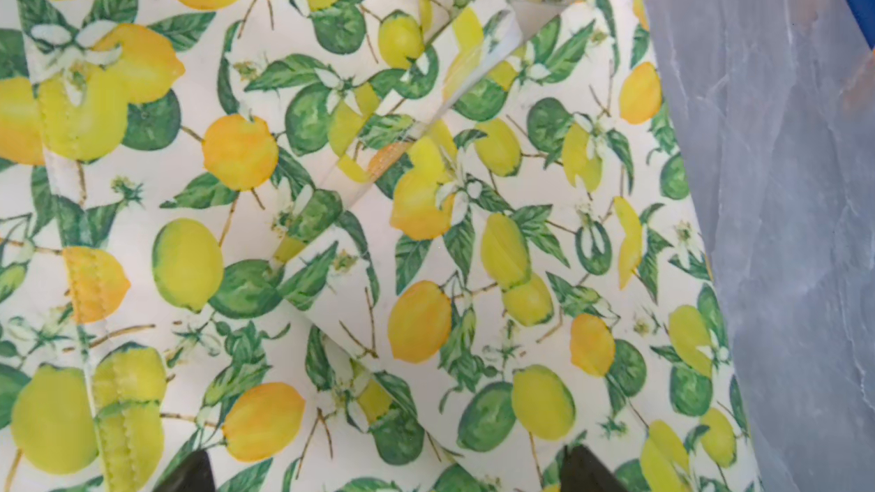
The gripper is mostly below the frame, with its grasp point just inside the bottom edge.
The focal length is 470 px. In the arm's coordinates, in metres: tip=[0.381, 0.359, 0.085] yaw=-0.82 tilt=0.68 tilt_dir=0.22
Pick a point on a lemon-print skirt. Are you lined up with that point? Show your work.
Lemon-print skirt: pixel (258, 197)
Where the gripper would land if lowered vertically: (320, 394)
Gap right in the picture ≈ -0.022 m
Gap up in the picture ≈ 0.060 m
Picture right, in the arm's axes = (cos(yaw), sin(yaw)) = (cos(-0.82), sin(-0.82)) = (0.682, -0.731)
Picture up, in the arm's axes = (-sin(yaw), cos(yaw)) = (0.731, 0.682)
Move = gap right * picture right + gap up * picture up = -0.022 * (0.682, -0.731) + 0.060 * (0.731, 0.682) = (0.029, 0.057) m
Goal = tip + move = (0.381, 0.359) + (0.029, 0.057) = (0.410, 0.416) m
Length of the move = sqrt(0.029^2 + 0.057^2) = 0.064 m
Lined up (within 0.02 m)? 0.064 >= 0.02, so no
